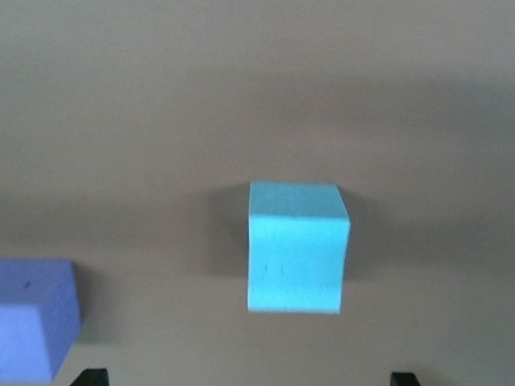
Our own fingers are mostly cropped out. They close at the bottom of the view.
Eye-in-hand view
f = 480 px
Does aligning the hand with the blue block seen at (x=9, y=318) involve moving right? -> No.
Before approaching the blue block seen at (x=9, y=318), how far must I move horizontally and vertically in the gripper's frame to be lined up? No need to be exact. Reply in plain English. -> The alignment correction needed for the blue block seen at (x=9, y=318) in the end effector's frame is 0.16 m left and 0.02 m down.
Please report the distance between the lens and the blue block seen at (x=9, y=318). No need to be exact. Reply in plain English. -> Judging by eye, the blue block seen at (x=9, y=318) is 0.29 m from the camera.
